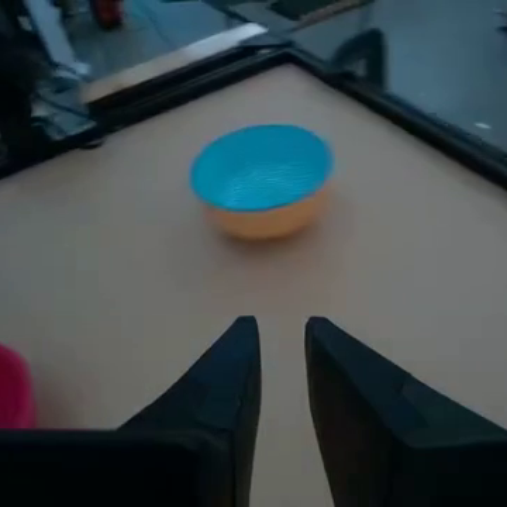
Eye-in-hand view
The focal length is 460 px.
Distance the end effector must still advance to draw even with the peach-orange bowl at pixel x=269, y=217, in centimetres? The gripper's remaining advance to be level with the peach-orange bowl at pixel x=269, y=217 is 24.9 cm.
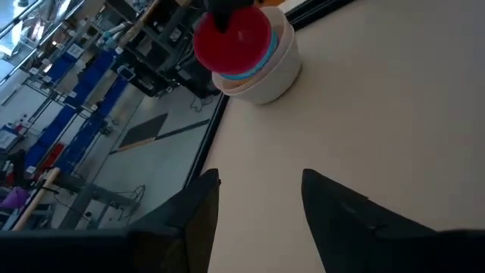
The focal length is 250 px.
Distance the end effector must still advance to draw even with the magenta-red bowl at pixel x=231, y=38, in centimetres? The gripper's remaining advance to be level with the magenta-red bowl at pixel x=231, y=38 is 25.0 cm.
